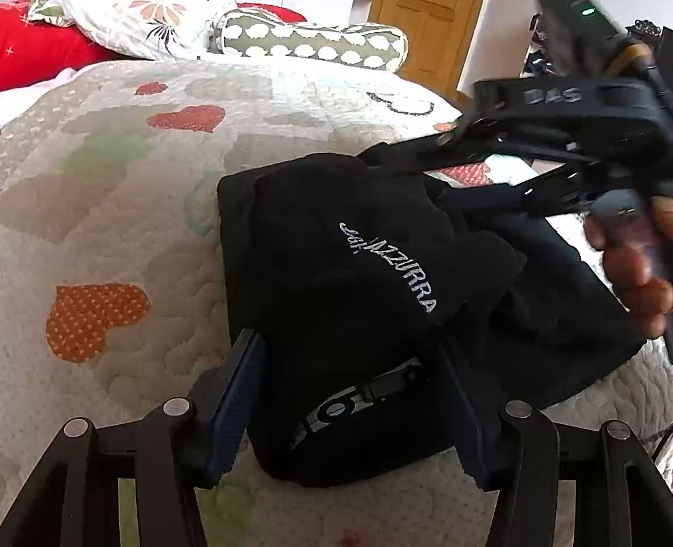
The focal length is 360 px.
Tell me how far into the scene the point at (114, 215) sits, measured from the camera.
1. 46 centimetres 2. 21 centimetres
2.
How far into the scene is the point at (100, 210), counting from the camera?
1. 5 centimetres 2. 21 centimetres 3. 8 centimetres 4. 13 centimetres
2.
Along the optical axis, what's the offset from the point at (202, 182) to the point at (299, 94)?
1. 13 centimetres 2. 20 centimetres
2.
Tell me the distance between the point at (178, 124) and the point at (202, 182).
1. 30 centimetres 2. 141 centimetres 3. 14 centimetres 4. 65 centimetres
3.
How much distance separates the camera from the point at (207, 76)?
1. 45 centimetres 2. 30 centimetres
1.
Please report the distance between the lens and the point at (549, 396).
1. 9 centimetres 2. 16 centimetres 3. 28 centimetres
2.
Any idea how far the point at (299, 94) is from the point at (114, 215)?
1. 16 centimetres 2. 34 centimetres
2.
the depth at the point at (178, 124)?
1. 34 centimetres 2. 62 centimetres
1.
